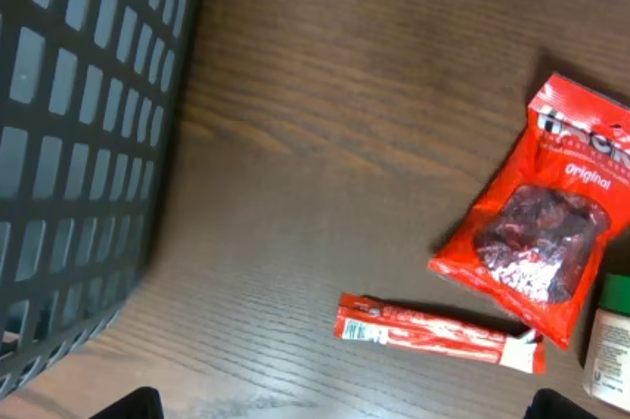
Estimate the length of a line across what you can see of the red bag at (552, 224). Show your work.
Real size ≈ 15.5 cm
Endpoints: (502, 305), (626, 108)
Apparent size = √((626 - 502)² + (305 - 108)²) = 233 px
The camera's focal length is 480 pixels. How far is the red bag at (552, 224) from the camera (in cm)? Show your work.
Distance = focal length × real size / apparent size = 480 × 15.5 / 233 = 31.9 cm
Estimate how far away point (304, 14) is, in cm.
35.2
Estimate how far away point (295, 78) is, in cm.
35.5
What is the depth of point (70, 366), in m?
0.379
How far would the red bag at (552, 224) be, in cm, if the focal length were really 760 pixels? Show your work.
Distance = focal length × real size / apparent size = 760 × 15.5 / 233 = 50.6 cm
